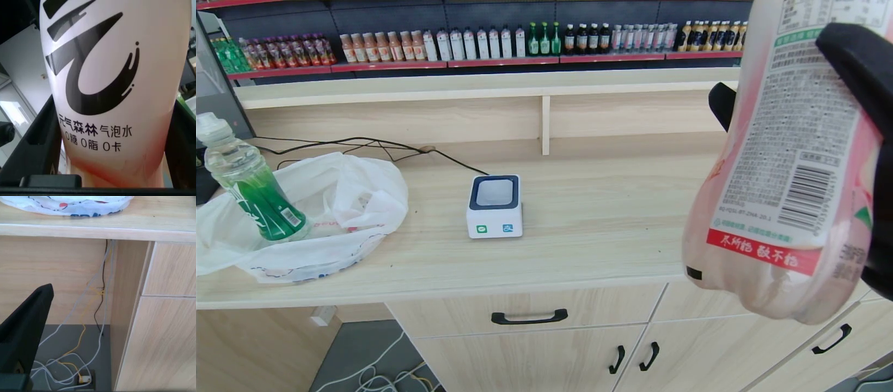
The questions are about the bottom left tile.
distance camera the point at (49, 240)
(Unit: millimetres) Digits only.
841
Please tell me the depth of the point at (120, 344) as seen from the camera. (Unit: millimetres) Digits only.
642
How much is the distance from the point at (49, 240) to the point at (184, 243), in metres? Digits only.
0.657
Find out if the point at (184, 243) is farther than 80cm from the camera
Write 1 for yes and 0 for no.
0
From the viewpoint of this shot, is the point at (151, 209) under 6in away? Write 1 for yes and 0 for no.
0
